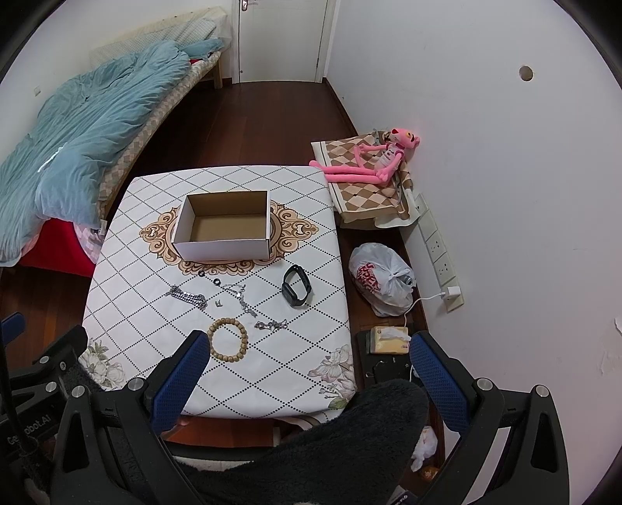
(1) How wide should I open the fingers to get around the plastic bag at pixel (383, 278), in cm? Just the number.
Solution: 19.4
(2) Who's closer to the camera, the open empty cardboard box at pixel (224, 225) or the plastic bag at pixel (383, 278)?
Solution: open empty cardboard box
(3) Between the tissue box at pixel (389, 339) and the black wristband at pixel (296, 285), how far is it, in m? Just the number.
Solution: 0.478
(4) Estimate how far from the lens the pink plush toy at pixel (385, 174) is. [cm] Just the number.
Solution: 79.2
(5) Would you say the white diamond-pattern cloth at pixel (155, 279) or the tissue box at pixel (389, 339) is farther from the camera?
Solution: tissue box
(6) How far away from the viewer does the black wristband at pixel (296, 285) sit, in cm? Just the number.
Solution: 43.8
